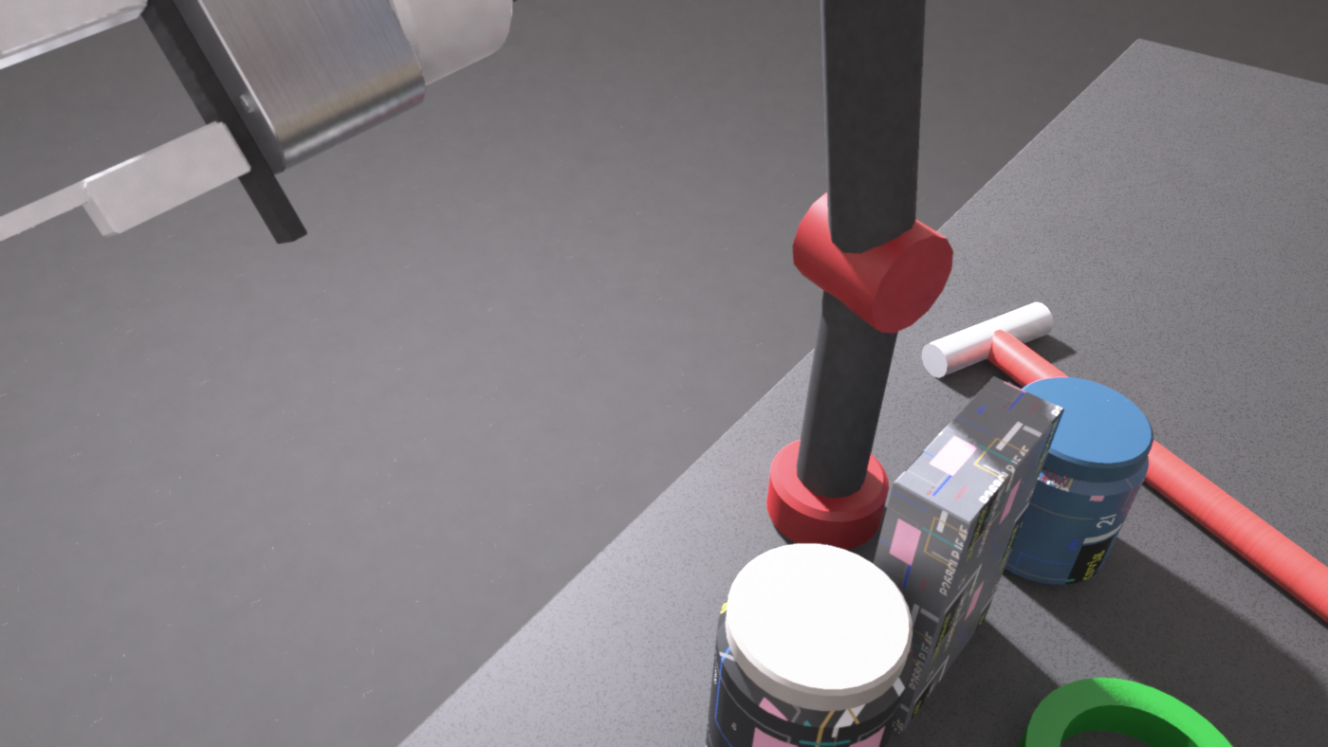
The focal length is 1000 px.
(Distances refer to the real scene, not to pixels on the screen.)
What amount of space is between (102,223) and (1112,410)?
1.667 feet

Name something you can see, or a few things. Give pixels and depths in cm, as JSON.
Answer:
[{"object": "box", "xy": [961, 524], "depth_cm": 42.3}]

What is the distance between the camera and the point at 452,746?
0.513m

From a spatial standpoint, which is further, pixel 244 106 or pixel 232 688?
pixel 232 688

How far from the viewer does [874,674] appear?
0.415 metres

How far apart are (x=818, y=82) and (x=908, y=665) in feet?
9.238

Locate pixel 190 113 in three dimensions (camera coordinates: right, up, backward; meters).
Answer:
(-1.307, 0.718, -2.770)

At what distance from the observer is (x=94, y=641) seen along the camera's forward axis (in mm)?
1458

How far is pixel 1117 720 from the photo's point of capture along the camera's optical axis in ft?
1.716

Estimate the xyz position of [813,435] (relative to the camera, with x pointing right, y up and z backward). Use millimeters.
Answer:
(87, -36, -584)

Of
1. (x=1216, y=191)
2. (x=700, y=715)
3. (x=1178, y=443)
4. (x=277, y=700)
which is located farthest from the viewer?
(x=277, y=700)

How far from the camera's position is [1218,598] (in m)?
0.599

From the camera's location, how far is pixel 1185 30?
11.375ft

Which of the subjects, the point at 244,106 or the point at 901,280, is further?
the point at 901,280

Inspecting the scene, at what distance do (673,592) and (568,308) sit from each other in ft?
5.130

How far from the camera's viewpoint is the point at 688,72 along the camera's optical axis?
3077mm

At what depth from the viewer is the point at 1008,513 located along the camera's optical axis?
484mm

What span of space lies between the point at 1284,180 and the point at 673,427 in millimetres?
1074
